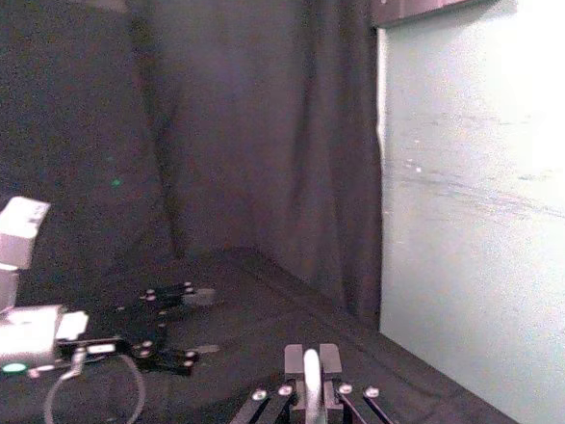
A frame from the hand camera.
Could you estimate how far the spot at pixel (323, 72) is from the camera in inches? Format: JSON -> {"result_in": 32.9}
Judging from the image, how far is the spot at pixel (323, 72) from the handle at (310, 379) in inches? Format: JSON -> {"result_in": 31.1}
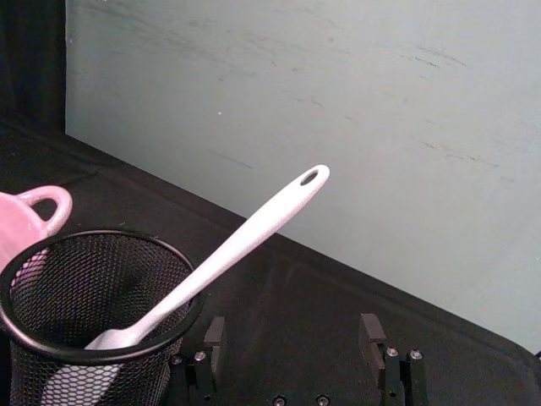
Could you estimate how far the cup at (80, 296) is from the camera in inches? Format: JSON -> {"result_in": 7.8}
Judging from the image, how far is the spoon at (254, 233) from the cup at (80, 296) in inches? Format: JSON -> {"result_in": 4.7}
